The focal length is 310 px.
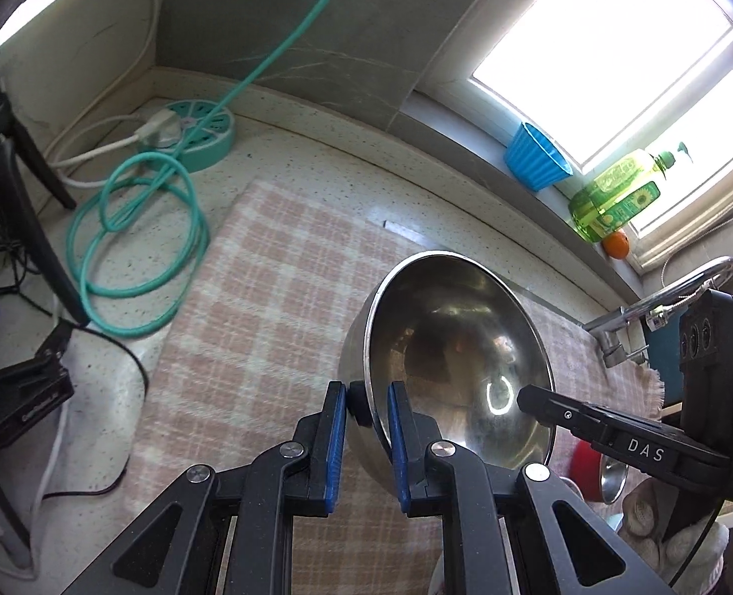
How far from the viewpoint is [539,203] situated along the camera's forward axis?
415mm

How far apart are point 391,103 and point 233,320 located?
12.30 inches

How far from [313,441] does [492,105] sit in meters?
0.52

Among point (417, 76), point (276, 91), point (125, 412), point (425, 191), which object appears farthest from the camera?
point (425, 191)

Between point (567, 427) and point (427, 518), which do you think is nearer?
point (567, 427)

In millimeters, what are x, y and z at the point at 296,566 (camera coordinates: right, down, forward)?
(-47, 179, 143)

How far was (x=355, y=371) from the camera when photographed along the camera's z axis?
0.381 feet

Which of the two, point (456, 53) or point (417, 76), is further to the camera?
point (456, 53)

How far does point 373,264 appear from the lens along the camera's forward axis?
0.28 m

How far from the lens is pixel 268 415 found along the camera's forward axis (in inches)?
7.27

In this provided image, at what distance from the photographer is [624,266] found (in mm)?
550

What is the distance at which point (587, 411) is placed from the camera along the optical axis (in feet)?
0.43

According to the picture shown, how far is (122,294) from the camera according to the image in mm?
193

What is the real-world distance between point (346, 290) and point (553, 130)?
503 mm

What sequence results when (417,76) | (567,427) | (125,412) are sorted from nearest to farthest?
(567,427) < (125,412) < (417,76)

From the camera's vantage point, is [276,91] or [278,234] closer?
[278,234]

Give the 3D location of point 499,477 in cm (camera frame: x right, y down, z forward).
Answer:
(3.7, 4.9, 6.9)

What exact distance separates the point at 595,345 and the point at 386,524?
1.486 ft

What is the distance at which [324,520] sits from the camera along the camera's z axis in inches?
6.61

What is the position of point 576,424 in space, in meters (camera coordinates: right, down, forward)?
(0.118, 0.070, 0.133)

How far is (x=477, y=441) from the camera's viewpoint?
162mm

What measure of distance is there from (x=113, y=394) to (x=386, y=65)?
0.42 metres

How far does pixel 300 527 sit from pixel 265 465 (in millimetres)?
141
